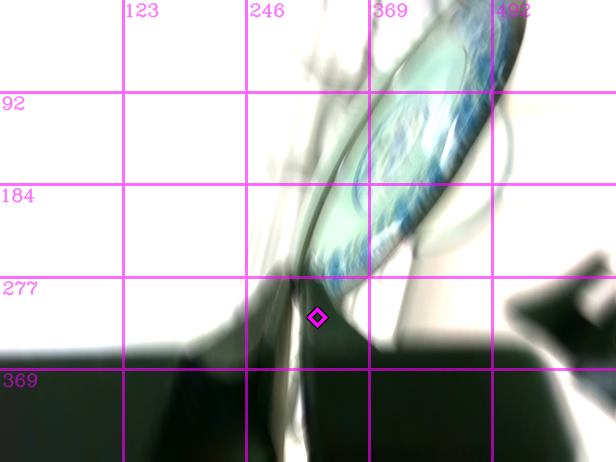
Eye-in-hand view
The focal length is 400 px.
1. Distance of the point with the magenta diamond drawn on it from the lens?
roughly 0.095 m
